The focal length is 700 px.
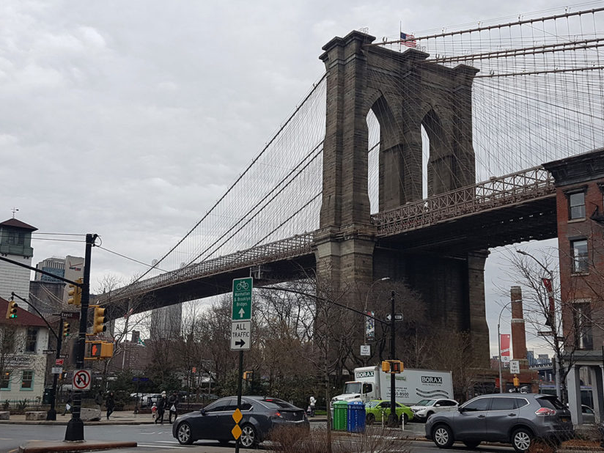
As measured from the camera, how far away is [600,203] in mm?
40825

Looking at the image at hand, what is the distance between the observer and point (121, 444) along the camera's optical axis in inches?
795

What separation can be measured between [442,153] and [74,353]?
2141 inches

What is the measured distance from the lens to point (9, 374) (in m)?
59.4

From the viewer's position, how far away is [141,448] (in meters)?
20.1

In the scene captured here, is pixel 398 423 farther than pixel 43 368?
No

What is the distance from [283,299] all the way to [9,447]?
156ft

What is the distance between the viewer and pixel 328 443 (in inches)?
551

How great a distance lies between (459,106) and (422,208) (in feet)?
59.3

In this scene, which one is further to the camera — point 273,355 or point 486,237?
point 486,237

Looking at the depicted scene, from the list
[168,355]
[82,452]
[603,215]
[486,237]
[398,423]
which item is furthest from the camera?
[168,355]

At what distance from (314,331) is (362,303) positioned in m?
4.64

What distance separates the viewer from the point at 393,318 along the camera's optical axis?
33913 millimetres

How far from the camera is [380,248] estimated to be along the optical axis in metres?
65.2

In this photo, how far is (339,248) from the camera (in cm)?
6244

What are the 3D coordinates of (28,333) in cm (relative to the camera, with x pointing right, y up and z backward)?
(-2499, -977, -6445)

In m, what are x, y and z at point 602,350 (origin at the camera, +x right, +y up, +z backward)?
(16.63, -6.84, -38.31)

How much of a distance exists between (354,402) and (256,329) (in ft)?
117

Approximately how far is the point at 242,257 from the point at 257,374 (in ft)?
79.1

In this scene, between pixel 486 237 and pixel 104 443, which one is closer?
pixel 104 443

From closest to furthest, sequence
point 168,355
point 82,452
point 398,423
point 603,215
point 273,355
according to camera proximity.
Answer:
1. point 82,452
2. point 398,423
3. point 603,215
4. point 273,355
5. point 168,355

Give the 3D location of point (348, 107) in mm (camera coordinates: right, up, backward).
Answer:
(4377, 11189, -65485)

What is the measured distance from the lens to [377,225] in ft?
209
